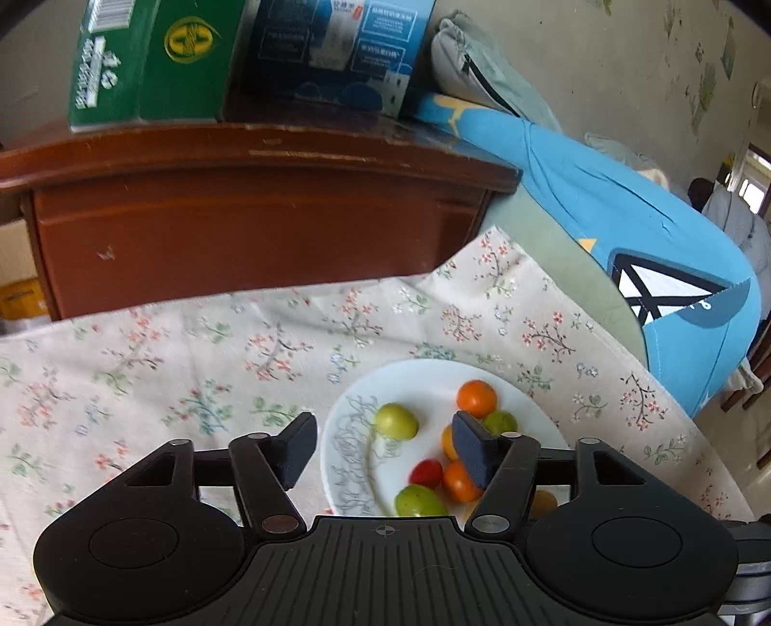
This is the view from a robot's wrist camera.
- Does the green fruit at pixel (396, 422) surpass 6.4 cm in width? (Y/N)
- N
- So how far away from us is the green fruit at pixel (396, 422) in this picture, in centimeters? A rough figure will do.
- roughly 25 cm
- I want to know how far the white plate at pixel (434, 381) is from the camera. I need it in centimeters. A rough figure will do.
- roughly 30 cm
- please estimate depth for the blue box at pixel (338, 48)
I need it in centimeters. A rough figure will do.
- roughly 37 cm
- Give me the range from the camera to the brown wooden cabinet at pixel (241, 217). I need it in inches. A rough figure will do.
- roughly 10 in
